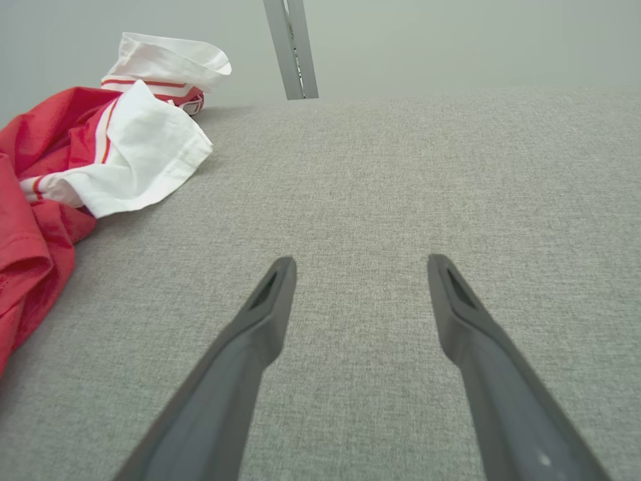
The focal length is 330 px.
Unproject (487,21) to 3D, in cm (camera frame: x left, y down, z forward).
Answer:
(-31.3, -41.5, 58.4)

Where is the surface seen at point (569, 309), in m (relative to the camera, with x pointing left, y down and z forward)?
(-0.120, 0.033, 0.147)

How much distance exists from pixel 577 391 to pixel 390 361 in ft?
0.256

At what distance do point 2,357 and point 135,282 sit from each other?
70 mm

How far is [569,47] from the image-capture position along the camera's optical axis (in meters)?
0.586

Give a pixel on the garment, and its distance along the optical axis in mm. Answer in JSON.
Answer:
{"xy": [3, 220], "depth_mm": 195}

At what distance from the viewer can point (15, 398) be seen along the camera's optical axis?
0.173 m

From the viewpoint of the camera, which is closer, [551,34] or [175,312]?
[175,312]

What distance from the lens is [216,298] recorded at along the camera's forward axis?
187 mm

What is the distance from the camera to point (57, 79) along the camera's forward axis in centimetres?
81.1

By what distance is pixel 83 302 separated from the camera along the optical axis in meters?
0.205

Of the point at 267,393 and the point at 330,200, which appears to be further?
the point at 330,200

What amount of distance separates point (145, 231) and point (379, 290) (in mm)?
171

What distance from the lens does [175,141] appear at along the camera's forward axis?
0.267 m

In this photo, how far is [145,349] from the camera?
0.577ft

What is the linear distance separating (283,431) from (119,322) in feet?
0.373

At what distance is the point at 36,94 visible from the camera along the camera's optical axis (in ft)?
2.763
